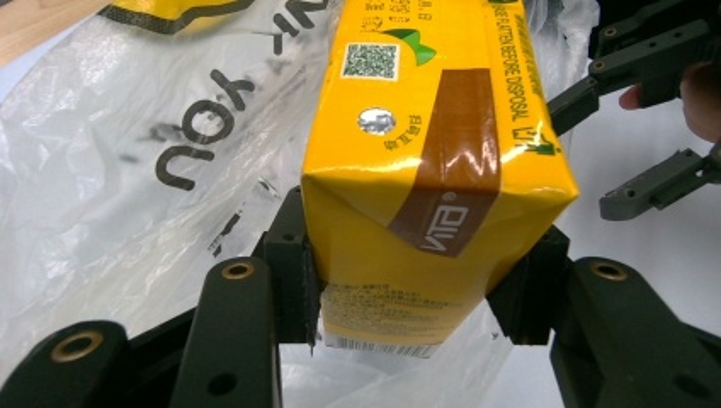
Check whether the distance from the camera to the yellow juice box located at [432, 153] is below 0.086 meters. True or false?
true
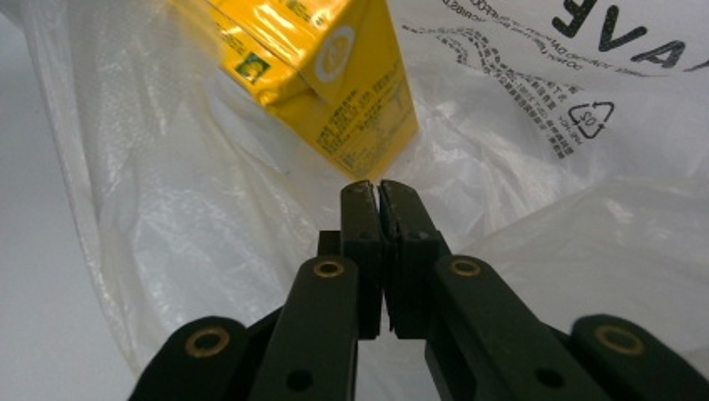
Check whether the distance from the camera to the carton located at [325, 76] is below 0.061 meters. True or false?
false
